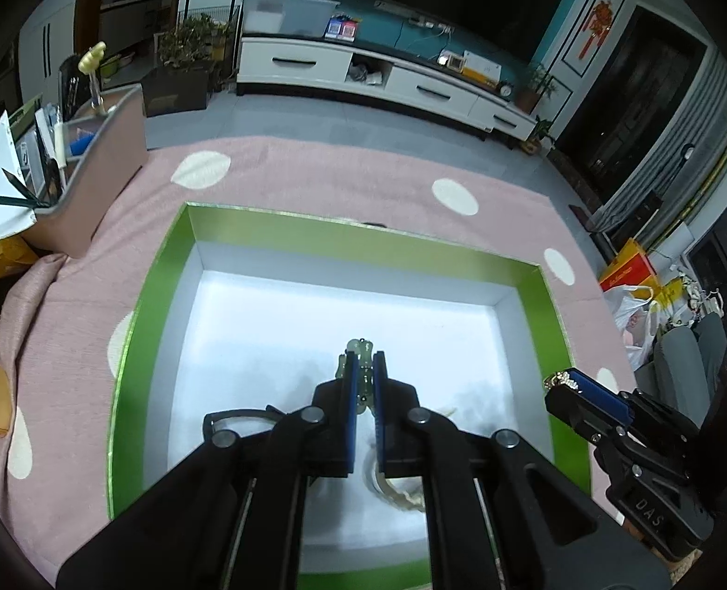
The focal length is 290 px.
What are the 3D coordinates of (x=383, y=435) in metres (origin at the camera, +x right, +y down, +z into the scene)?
(0.006, 0.041, 0.076)

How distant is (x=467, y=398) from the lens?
210mm

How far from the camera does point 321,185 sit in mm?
294

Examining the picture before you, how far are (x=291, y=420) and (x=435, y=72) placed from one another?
180.8cm

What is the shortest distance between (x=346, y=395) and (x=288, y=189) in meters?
0.25

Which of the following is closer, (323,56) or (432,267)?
(432,267)

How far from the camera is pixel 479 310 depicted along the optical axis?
25.8 centimetres

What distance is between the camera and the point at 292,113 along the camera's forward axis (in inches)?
48.10

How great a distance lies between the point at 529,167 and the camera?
1801mm

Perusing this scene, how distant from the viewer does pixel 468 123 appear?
1577 millimetres

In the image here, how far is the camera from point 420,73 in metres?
1.25

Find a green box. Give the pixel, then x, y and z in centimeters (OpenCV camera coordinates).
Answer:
(145,327), at (-11.1, 1.7, 11.4)

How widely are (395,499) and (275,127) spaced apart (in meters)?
1.40

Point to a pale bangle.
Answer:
(401, 495)

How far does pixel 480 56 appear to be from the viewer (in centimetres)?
132.9

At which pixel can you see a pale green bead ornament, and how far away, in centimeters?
[360,349], 12.6 centimeters

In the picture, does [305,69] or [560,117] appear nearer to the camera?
[305,69]

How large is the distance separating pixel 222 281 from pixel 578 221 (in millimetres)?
2245

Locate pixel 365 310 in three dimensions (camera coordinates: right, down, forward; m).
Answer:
(0.002, 0.012, 0.226)

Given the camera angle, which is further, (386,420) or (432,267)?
(432,267)

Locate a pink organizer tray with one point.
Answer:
(107,145)
